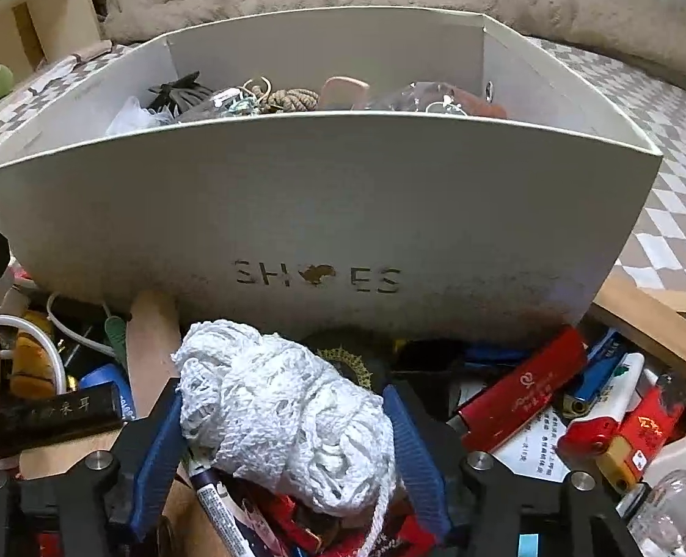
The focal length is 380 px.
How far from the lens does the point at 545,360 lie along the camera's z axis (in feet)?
0.433

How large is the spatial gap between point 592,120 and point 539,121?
67 mm

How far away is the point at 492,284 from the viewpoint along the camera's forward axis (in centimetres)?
13.2

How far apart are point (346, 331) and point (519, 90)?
0.654 ft

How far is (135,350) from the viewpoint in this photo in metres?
0.141

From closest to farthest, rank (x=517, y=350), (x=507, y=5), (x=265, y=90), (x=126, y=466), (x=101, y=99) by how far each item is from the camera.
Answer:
(x=126, y=466)
(x=517, y=350)
(x=101, y=99)
(x=265, y=90)
(x=507, y=5)

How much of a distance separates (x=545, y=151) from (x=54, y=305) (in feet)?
0.746

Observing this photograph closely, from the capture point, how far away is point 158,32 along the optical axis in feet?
2.267

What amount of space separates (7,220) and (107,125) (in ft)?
0.431

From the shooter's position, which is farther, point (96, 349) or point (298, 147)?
point (96, 349)

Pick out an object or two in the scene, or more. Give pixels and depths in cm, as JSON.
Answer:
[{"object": "white box", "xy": [322, 211], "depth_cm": 11.6}, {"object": "white yarn ball", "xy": [286, 413], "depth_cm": 9.7}]

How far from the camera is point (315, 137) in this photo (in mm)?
98

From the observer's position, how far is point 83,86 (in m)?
0.197

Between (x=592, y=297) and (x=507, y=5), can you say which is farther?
(x=507, y=5)

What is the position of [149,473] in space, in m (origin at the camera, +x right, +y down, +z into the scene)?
(-0.041, 0.043, 0.067)

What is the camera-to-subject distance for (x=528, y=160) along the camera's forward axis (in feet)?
0.312

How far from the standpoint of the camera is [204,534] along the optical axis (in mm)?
95

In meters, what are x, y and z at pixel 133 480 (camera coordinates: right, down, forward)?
(-0.043, 0.044, 0.063)
